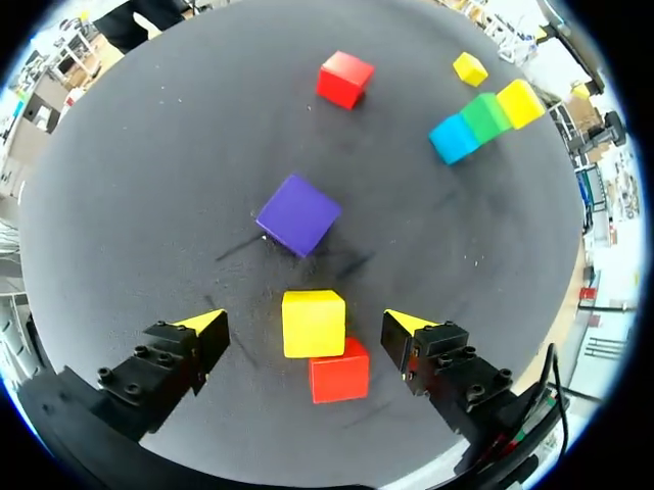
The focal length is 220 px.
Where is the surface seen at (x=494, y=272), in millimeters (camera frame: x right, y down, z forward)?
(158, 30, 138)

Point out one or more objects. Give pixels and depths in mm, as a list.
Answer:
- red cube (338, 372): 94 mm
- yellow cube (313, 323): 94 mm
- purple cube (298, 213): 99 mm

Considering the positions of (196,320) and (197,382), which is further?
(196,320)

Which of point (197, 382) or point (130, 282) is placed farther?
point (130, 282)

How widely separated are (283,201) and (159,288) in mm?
104

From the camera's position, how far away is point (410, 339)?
0.239 feet

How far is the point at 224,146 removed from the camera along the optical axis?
0.13 m

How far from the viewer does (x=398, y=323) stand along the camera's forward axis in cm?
8.7

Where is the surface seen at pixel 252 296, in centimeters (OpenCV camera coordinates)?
(-3.6, 3.5, 12.1)

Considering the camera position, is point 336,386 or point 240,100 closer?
point 336,386

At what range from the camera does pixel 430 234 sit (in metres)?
0.14

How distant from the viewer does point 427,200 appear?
0.448 ft

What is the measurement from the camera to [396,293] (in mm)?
129

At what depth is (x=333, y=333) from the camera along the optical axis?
0.309 ft

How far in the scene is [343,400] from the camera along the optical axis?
4.70 inches

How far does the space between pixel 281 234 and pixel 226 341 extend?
0.211 feet
